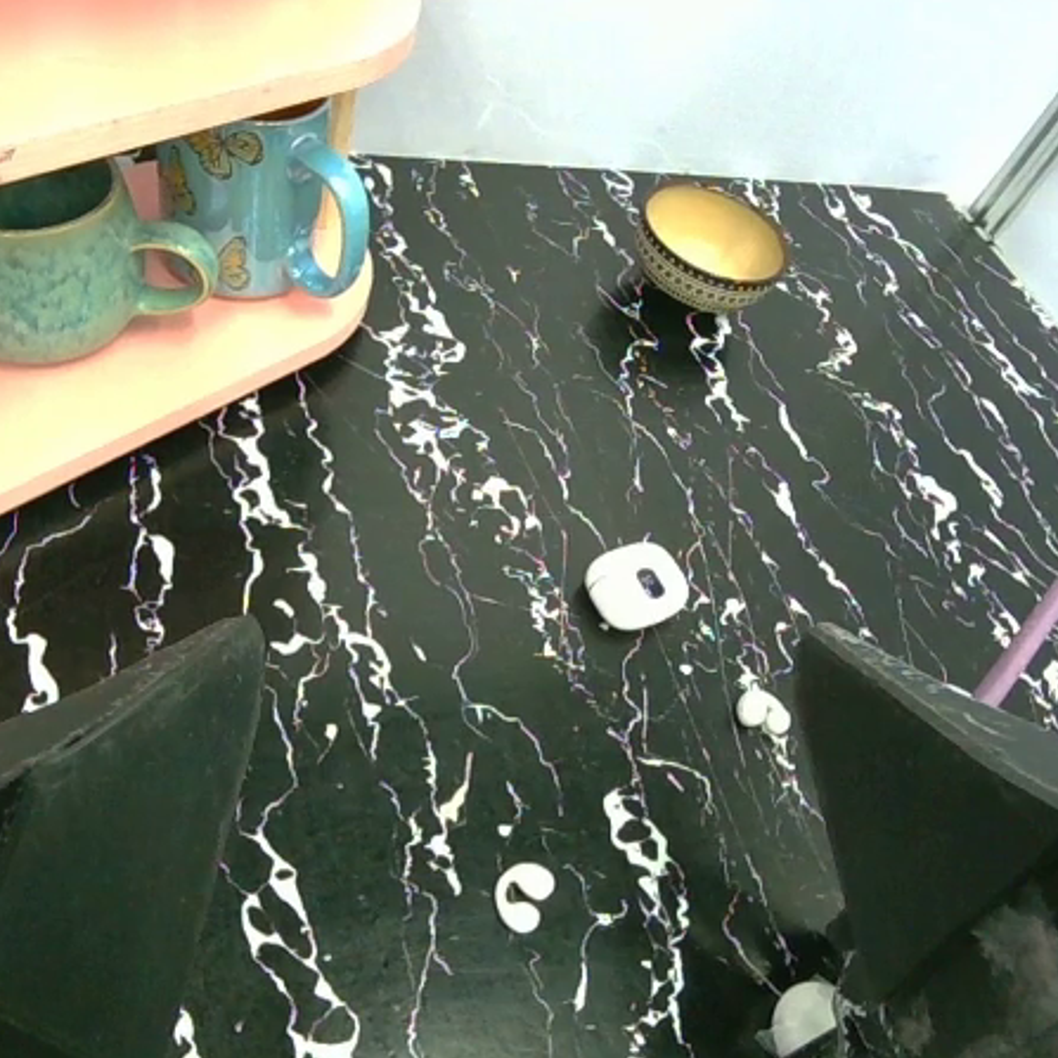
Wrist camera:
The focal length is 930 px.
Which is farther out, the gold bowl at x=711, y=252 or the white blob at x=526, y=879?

gold bowl

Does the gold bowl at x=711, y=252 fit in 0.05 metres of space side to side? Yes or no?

No.

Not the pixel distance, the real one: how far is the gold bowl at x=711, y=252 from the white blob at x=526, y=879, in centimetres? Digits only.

46.0

